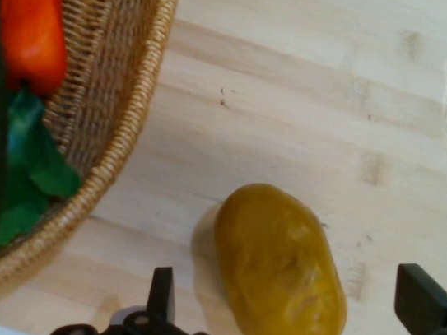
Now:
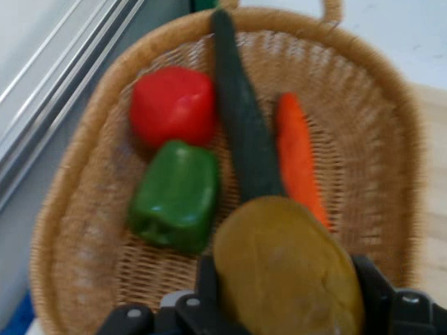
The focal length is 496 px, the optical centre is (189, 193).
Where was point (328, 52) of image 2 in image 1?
out of view
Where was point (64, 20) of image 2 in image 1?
out of view
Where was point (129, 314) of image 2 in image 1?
on the gripper
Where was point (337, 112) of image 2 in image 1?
out of view
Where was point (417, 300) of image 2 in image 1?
on the gripper
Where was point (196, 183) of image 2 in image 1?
out of view
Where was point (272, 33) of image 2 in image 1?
out of view
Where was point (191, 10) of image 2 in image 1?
out of view
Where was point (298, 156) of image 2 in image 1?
out of view
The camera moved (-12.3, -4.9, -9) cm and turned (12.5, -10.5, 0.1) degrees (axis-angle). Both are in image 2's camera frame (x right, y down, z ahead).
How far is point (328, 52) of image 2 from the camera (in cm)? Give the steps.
Match in image 1: out of view, so can't triangulate
Estimated depth: about 44.9 cm
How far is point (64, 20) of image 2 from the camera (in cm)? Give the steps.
Match in image 1: out of view, so can't triangulate
Estimated depth: about 61.3 cm
